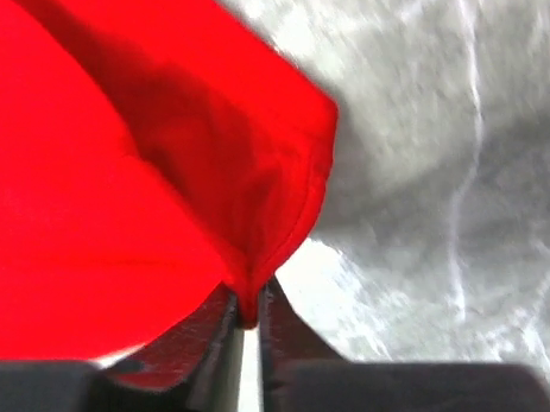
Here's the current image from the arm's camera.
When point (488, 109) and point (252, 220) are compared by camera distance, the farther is point (252, 220).
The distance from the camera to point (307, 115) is 15.2 centimetres.
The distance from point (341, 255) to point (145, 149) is 8.0 centimetres.
